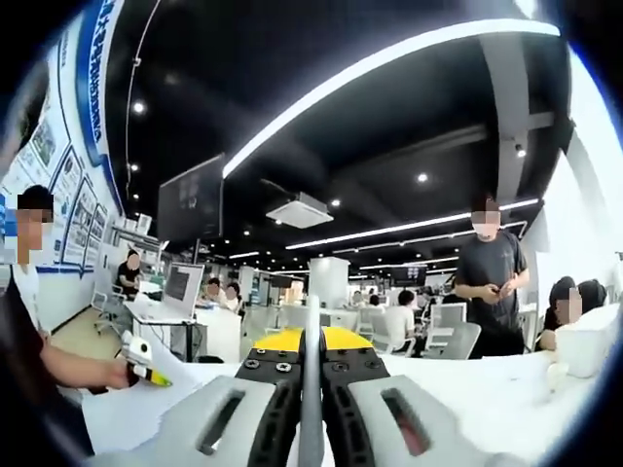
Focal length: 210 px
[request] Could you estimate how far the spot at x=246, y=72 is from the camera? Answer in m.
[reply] 1.46 metres
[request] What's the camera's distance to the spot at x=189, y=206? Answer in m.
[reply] 0.81 metres
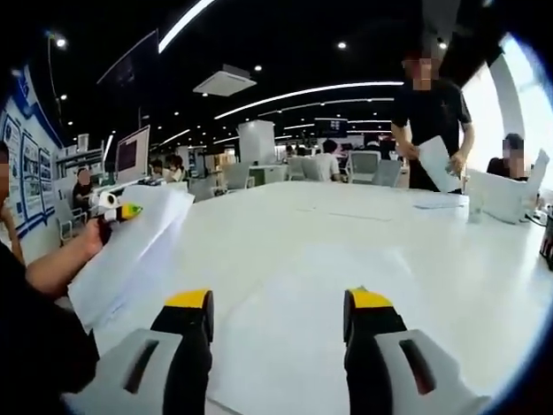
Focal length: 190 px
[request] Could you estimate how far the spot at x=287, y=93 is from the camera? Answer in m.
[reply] 3.91 metres
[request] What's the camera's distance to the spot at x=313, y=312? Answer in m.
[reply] 0.17 metres
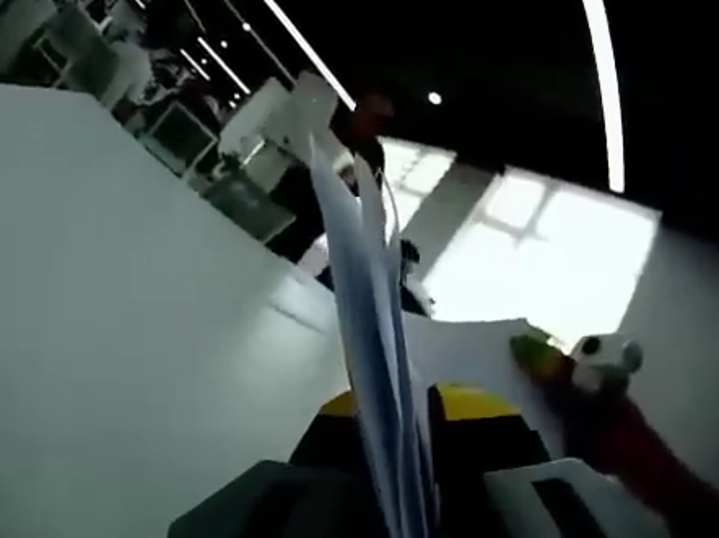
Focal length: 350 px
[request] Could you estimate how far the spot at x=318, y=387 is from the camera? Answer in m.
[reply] 0.32 metres
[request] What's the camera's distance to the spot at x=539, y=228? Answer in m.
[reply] 2.72 metres
